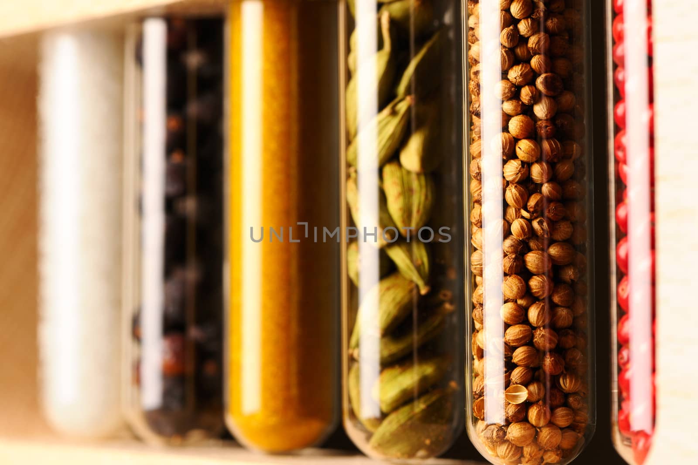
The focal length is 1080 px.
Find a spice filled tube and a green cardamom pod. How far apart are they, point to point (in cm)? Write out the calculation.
Spice filled tube: at (175, 230), depth ~ 20.6 cm
Green cardamom pod: at (367, 76), depth ~ 18.1 cm
Gap in the image plane ~ 4.5 cm
Depth gap = 20.6 - 18.1 = 2.5 cm
Total distance = sqrt(gap in the image plane**2 + depth gap**2) = sqrt(4.5**2 + 2.5**2) = 5.1 cm
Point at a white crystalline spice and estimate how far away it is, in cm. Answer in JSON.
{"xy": [80, 231], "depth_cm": 21.1}
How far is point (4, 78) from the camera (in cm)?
22.7
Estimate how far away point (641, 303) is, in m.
0.168
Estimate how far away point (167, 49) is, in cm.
20.8
